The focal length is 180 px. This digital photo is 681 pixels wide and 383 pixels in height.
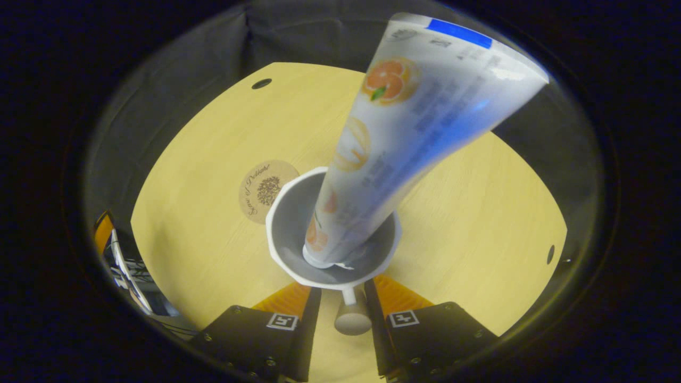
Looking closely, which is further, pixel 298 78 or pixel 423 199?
pixel 298 78

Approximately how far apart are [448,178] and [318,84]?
306 millimetres

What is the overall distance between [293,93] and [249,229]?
29.7 cm

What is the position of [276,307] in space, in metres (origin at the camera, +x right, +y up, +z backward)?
(-0.035, -0.066, -0.083)

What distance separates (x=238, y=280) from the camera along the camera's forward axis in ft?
0.639

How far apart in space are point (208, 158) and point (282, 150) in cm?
17.2

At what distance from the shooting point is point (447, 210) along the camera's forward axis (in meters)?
0.175

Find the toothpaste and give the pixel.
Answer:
[405, 133]

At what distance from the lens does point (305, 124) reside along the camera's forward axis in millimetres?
239

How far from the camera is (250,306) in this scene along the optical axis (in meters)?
0.182

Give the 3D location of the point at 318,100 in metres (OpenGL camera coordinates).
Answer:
(-0.029, 0.214, -0.252)

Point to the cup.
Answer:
(289, 225)

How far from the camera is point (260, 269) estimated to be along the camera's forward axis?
19.4cm

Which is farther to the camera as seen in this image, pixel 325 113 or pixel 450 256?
pixel 325 113

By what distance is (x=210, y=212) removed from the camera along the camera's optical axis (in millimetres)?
229

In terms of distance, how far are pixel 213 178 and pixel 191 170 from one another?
9.9 cm

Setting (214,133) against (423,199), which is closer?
(423,199)

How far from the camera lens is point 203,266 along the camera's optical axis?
0.208m

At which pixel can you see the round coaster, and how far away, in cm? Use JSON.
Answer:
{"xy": [265, 191], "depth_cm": 22.0}

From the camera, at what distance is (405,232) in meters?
0.179
